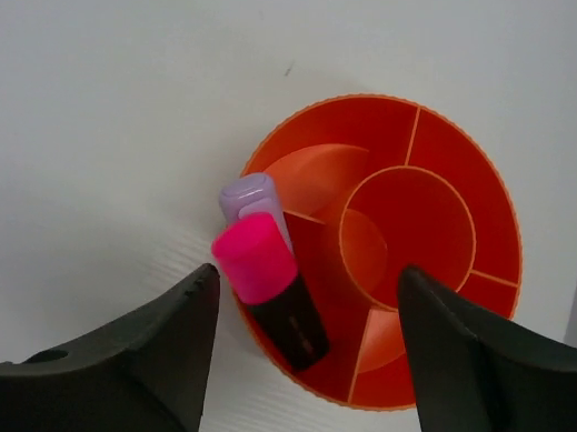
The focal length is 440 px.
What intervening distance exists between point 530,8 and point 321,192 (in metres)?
0.265

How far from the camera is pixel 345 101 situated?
214 millimetres

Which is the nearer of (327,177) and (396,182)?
(396,182)

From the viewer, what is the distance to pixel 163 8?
301 millimetres

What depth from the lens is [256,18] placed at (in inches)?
12.26

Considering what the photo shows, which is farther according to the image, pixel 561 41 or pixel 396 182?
pixel 561 41

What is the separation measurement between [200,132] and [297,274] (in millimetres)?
148

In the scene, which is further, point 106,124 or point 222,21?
point 222,21

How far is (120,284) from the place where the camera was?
26.8 cm

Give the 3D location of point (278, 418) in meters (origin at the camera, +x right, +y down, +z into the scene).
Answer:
(-0.006, 0.125, 0.272)

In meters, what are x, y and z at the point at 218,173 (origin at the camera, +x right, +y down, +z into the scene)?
(-0.045, -0.028, 0.289)

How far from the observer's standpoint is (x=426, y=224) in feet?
0.703

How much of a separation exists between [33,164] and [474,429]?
0.910ft

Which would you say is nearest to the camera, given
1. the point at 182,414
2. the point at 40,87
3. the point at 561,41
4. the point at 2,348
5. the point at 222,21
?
the point at 182,414

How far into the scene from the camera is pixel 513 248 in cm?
21.4

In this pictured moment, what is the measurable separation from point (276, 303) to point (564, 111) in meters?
0.316

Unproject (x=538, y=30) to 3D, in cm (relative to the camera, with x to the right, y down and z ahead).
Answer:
(21.5, -16.0, 35.8)

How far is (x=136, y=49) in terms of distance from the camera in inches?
11.51

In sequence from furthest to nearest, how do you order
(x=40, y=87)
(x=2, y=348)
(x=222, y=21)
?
1. (x=222, y=21)
2. (x=40, y=87)
3. (x=2, y=348)

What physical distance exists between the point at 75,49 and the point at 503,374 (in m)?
0.308

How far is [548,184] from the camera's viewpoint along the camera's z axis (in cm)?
33.5

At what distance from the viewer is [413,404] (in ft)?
0.626
